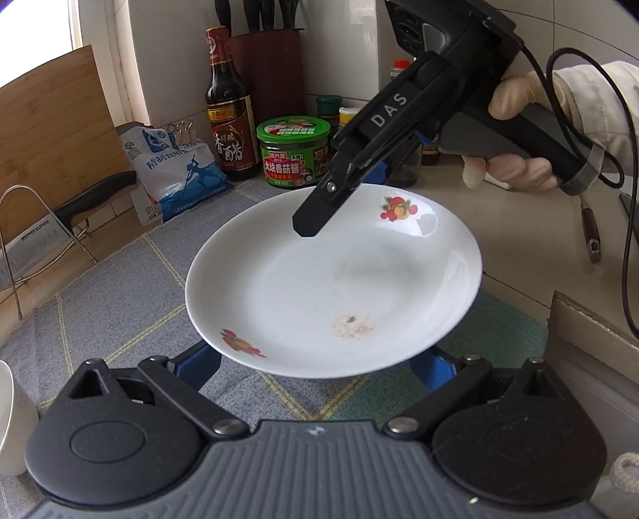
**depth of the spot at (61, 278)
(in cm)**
29.6 centimetres or so.

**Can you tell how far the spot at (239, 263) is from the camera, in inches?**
About 7.2 inches from the camera.

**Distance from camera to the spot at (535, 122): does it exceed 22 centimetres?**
No

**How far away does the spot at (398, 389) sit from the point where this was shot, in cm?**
It's 18.4 centimetres away.

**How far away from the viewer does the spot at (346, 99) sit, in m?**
0.418 metres from the camera.

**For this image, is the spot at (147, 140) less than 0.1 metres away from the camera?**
No

